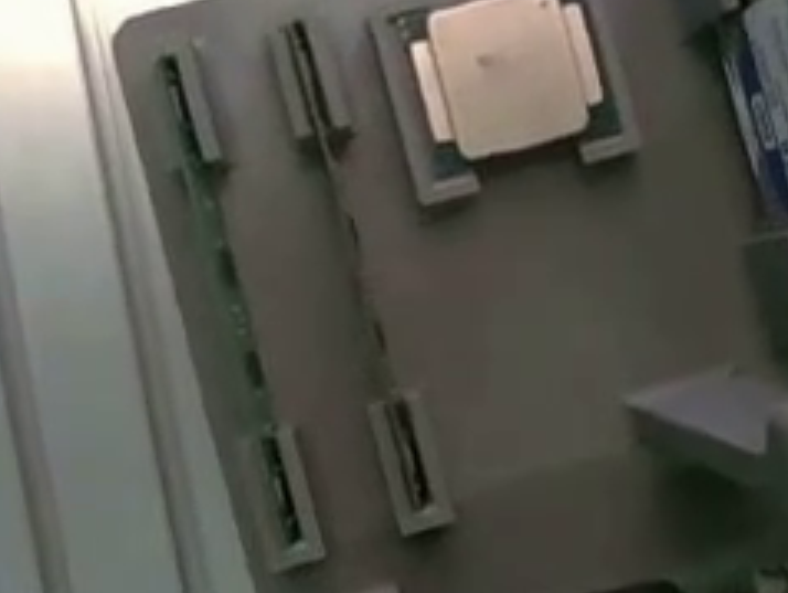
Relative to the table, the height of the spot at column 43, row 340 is 0.0 cm.
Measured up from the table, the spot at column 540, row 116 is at 2.1 cm.
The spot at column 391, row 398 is 1.9 cm above the table.
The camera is 38.0 cm above the table.
